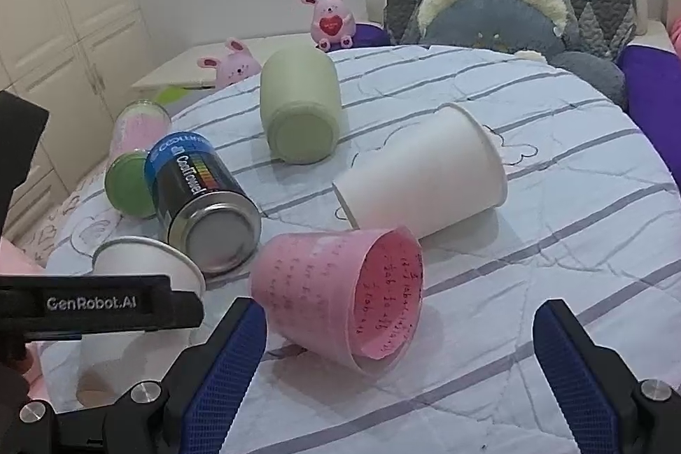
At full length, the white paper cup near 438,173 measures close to 9.0 centimetres.
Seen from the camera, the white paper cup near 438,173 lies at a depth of 23.5 centimetres.
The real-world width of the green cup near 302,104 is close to 6.8 centimetres.
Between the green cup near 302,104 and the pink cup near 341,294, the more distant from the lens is the green cup.
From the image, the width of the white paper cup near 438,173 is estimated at 6.1 centimetres.
